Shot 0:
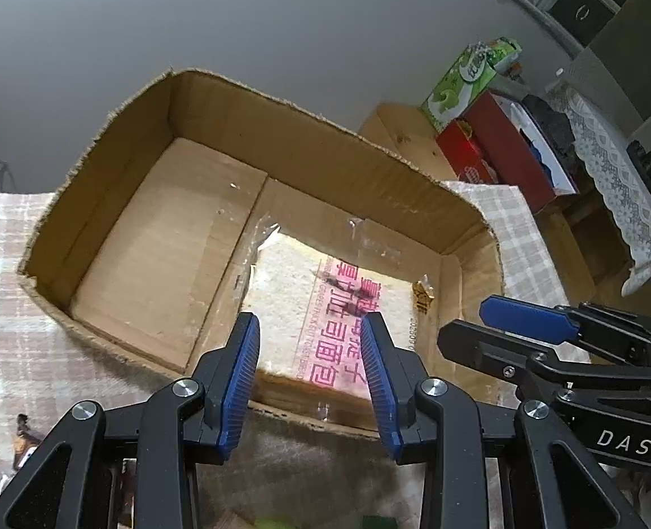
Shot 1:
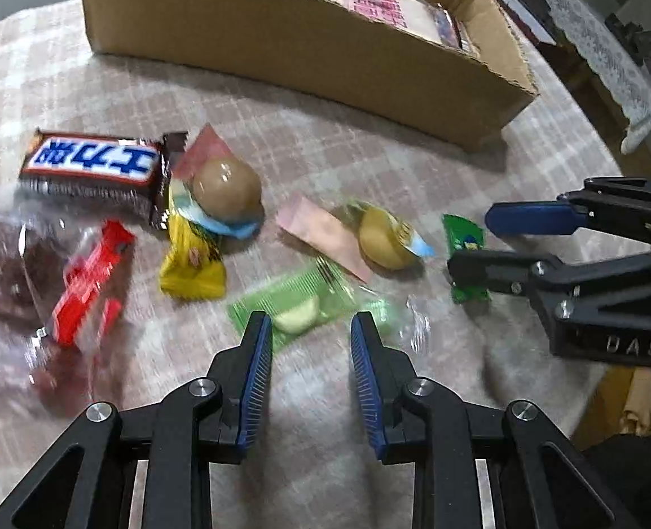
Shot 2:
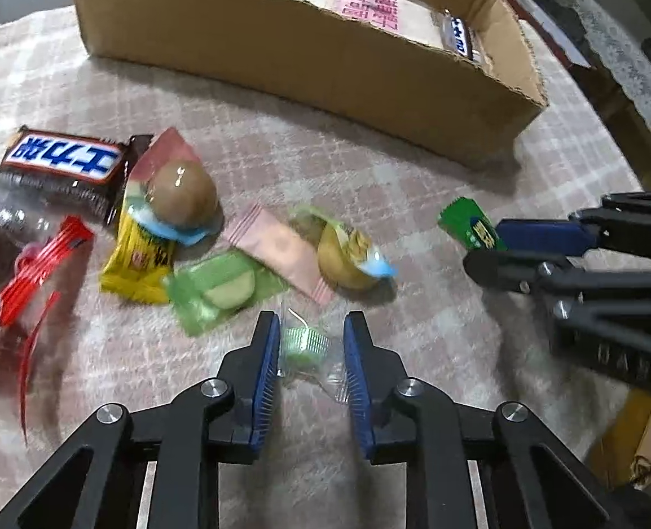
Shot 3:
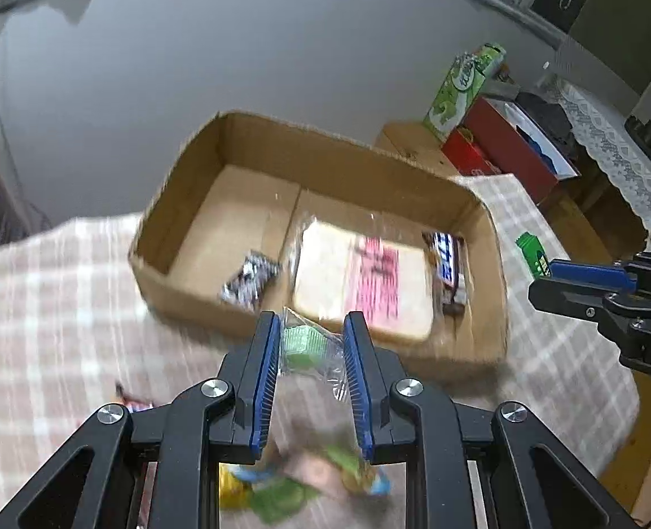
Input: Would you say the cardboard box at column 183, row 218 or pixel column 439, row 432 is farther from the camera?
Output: The farther one is the cardboard box at column 183, row 218.
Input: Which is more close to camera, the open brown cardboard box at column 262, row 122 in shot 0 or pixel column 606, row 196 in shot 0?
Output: The open brown cardboard box at column 262, row 122 in shot 0 is nearer.
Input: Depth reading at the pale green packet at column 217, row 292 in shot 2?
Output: I'd say 12.3 centimeters.
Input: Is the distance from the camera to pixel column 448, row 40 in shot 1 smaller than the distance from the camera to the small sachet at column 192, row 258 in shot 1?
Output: no
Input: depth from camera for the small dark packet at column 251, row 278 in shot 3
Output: Looks like 24.3 centimeters.
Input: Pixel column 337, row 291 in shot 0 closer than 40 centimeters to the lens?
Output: yes
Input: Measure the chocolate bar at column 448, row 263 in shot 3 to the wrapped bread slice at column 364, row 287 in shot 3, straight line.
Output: I'd say 9.8 centimeters.
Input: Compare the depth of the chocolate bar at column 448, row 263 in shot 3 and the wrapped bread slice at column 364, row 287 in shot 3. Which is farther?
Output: The chocolate bar, by depth.
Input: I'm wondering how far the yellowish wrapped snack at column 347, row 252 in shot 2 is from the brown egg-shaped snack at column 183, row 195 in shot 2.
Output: They're about 6.2 centimeters apart.
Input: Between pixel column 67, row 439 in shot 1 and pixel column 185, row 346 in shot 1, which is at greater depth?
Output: Pixel column 185, row 346 in shot 1 is farther.
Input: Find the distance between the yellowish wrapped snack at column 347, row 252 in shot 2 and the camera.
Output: That's 11.9 centimeters.
